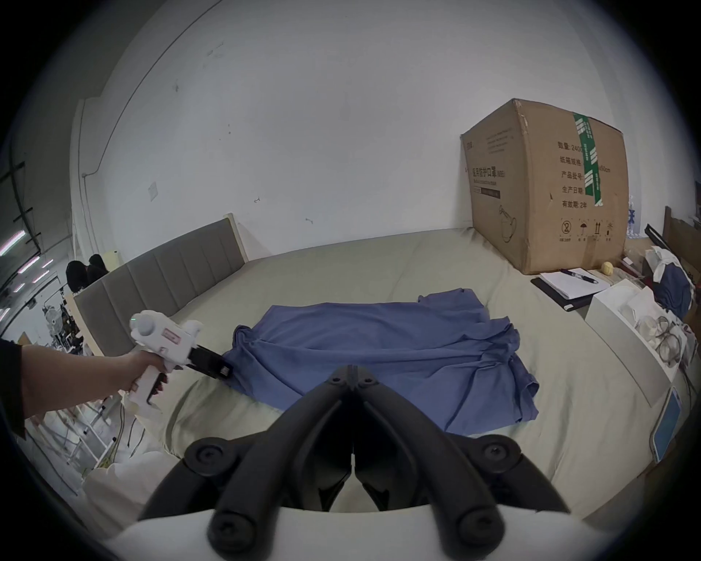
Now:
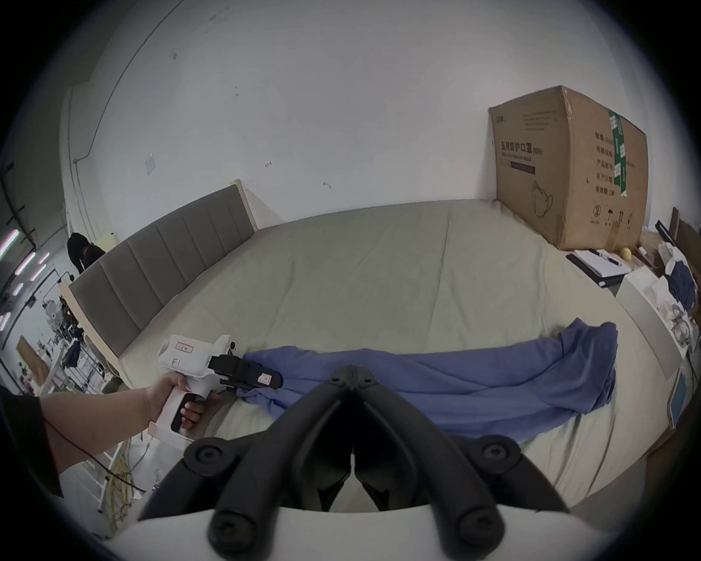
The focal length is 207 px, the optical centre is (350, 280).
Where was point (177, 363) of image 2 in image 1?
moved
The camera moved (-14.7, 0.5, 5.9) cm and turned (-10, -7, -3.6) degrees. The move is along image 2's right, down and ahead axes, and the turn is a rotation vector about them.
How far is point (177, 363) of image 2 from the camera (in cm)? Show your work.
In image 1: it moved, so can't triangulate
Estimated depth ≈ 24.7 cm
